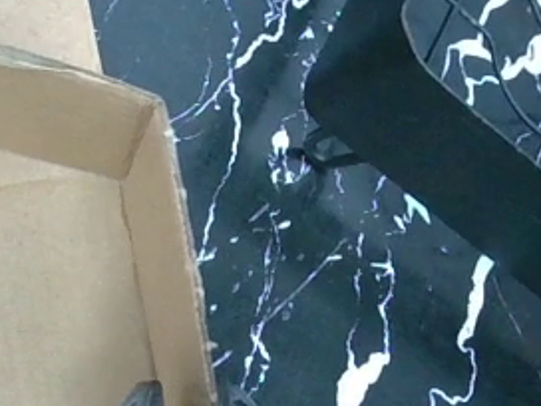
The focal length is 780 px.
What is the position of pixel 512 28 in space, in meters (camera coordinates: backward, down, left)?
(-0.331, -0.068, -0.095)

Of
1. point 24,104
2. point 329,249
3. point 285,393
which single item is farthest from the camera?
point 329,249

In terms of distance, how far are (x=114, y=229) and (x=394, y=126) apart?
0.292 feet

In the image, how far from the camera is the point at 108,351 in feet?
0.592

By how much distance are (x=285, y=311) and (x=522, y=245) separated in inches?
3.05

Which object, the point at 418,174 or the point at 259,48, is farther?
the point at 259,48

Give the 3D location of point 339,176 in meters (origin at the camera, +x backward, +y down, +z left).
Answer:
(-0.273, -0.009, -0.023)

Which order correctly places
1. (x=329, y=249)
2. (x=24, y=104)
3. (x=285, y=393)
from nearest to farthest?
(x=24, y=104), (x=285, y=393), (x=329, y=249)

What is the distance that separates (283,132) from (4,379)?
0.131m

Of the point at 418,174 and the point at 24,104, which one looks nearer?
the point at 24,104

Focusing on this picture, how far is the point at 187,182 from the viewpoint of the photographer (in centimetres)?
24.5

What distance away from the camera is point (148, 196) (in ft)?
0.534

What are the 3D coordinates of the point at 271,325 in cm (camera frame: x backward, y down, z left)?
(-24.6, 3.9, 0.0)

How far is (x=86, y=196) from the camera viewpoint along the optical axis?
18.6 cm

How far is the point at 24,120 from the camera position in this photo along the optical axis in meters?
0.168

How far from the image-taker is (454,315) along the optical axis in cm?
28.2

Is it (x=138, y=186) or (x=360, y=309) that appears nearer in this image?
(x=138, y=186)

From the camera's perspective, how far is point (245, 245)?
0.818 ft

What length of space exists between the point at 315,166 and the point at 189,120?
4.7 centimetres

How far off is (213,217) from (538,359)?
13.9cm

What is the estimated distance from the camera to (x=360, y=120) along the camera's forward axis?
0.236 metres

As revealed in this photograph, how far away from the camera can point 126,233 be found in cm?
18.7

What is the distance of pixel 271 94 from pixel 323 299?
0.231 ft
